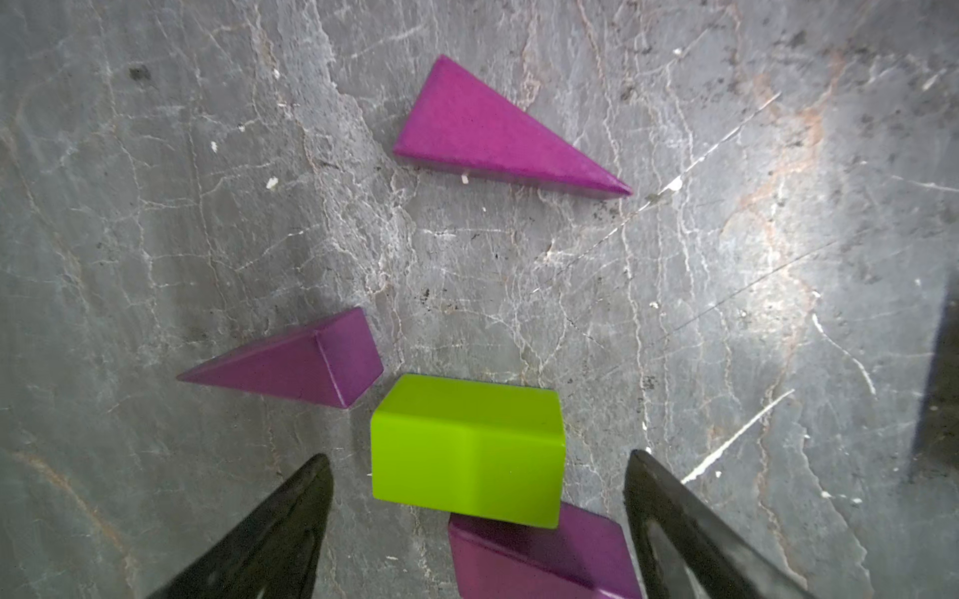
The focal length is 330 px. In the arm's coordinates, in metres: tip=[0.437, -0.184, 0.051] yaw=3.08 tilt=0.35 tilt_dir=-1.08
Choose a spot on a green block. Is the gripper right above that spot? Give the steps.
Green block: pixel (467, 442)
Spot straight below the gripper: (482, 461)
Gap right in the picture ~ -0.004 m
Gap up in the picture ~ 0.006 m
Picture right, in the arm's axes = (cos(yaw), sin(yaw)) = (cos(3.08), sin(3.08)) = (-0.998, 0.062)
Picture up, in the arm's axes = (-sin(yaw), cos(yaw)) = (-0.062, -0.998)
Move = gap right * picture right + gap up * picture up = -0.004 * (-0.998, 0.062) + 0.006 * (-0.062, -0.998) = (0.004, -0.006) m
New position = tip + move = (0.437, -0.184) + (0.004, -0.006) = (0.441, -0.190) m
Distance to move = sqrt(0.004**2 + (-0.006)**2) = 0.007 m
Lined up (within 0.02 m)? 0.007 < 0.02, so yes
